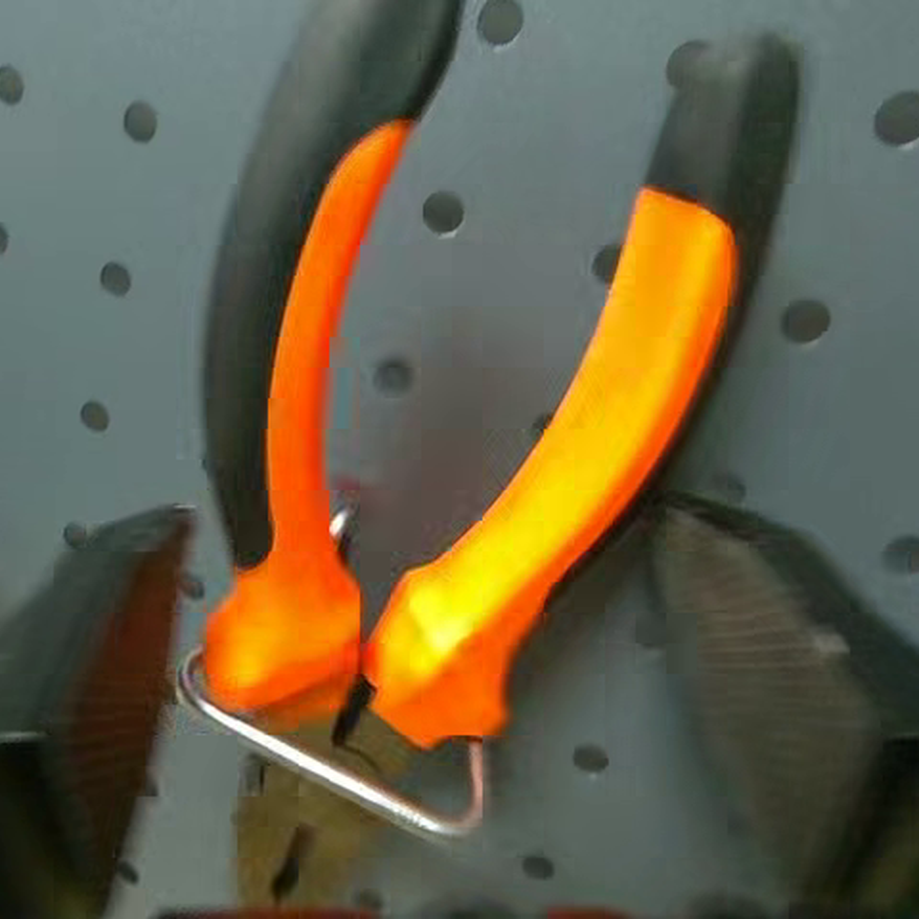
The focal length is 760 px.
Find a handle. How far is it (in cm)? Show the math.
Position in the image: (456, 623)
Edges: (409, 736), (794, 59)
Apparent span = sqrt((794 - 409)^2 + (736 - 59)^2) = 779 px
True span ≈ 9.3 cm
Distance from the camera = focal length * true span / apparent span = 760 * 9.3 / 779 = 9.1 cm
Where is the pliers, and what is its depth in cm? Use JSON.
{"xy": [286, 651], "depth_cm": 8.7}
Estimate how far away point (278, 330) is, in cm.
7.3
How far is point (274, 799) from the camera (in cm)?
12.6
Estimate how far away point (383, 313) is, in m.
0.109
